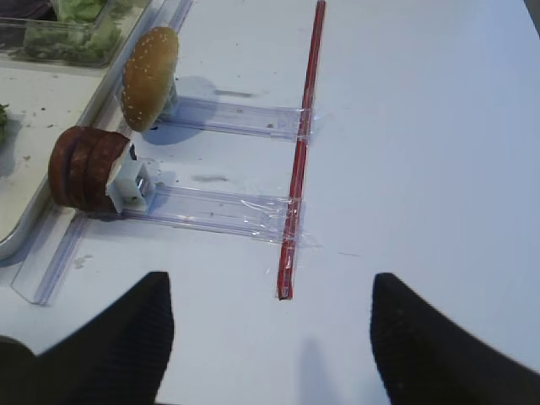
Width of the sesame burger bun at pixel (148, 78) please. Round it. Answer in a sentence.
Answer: To fit around the sesame burger bun at pixel (148, 78), the fingers should spread 4 cm.
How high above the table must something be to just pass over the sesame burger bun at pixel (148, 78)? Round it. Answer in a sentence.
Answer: Measured up from the table, the highest point of the sesame burger bun at pixel (148, 78) is at 8 cm.
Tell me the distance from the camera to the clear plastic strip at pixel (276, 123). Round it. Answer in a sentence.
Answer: The camera sees the clear plastic strip at pixel (276, 123) at a depth of 40 cm.
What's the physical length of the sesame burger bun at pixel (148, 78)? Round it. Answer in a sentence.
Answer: The physical length of the sesame burger bun at pixel (148, 78) comes to roughly 9 cm.
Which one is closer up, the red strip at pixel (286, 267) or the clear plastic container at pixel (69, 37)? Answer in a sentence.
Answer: Between the red strip at pixel (286, 267) and the clear plastic container at pixel (69, 37), the lens is nearest to the red strip.
